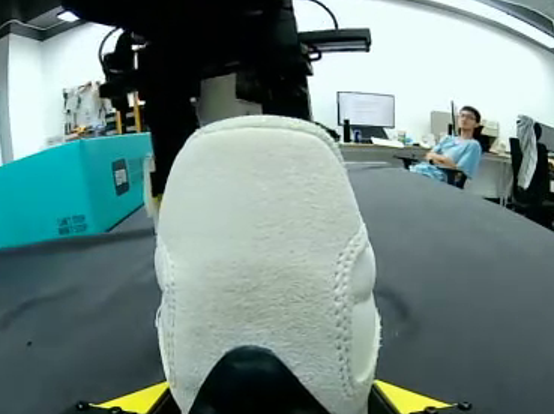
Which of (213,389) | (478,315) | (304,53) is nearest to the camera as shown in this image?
(213,389)

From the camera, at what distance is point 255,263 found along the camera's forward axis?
0.078 metres

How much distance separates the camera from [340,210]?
3.26 inches

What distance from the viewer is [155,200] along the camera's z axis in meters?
0.155

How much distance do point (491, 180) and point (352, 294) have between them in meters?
4.350

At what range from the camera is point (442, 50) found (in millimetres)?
2991

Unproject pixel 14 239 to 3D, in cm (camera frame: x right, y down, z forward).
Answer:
(-42.1, 2.7, 38.0)

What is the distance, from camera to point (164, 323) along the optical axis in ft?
0.262

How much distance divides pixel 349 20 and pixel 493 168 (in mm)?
2496

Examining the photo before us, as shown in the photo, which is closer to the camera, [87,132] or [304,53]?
[304,53]

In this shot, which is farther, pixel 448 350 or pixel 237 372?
pixel 448 350

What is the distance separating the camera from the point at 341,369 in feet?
0.237

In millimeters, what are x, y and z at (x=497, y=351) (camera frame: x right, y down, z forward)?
(133, 78, 140)

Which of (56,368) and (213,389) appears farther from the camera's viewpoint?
(56,368)

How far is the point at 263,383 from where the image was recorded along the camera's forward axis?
0.068m

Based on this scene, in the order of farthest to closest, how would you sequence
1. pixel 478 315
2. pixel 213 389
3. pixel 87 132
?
pixel 87 132 → pixel 478 315 → pixel 213 389

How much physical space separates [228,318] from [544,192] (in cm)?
300.4

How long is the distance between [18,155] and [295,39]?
3.664 m

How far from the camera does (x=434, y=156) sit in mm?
2197

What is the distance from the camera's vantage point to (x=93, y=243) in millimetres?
364

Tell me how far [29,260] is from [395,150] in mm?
2735

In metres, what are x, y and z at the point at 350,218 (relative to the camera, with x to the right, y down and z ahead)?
(0.020, 0.003, 0.083)
